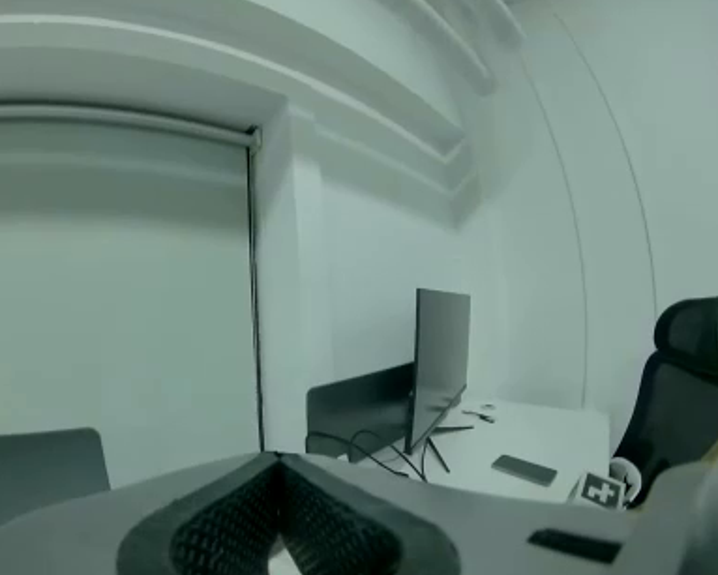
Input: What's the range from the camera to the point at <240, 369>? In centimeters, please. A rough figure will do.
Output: 76 cm or so.
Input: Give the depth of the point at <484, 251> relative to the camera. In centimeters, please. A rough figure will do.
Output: About 140 cm from the camera.
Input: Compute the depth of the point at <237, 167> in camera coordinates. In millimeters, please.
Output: 819 mm or so.
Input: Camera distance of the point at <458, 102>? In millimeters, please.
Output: Depth: 1449 mm.
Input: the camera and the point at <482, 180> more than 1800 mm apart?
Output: no
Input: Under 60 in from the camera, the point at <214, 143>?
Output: yes
